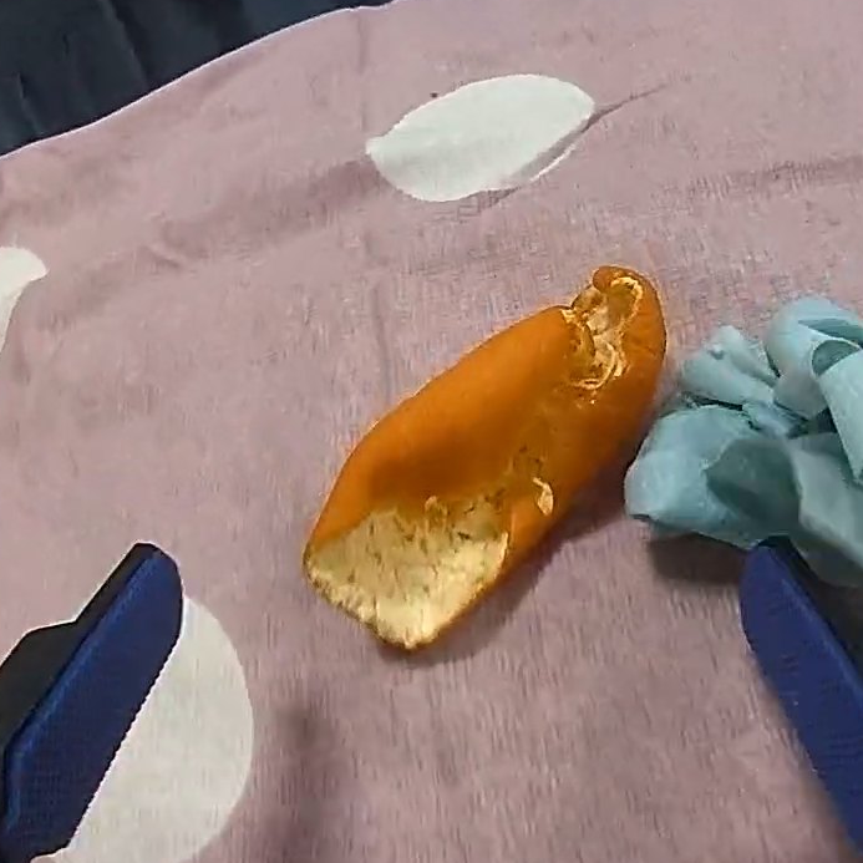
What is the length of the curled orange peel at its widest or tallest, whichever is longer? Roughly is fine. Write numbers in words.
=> Eighty-three millimetres.
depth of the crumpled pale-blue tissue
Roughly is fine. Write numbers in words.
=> One hundred five millimetres.
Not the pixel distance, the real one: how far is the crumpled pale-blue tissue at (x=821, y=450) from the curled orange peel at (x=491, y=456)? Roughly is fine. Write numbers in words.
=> Fifty-seven millimetres.
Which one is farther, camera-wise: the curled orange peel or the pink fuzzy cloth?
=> The pink fuzzy cloth.
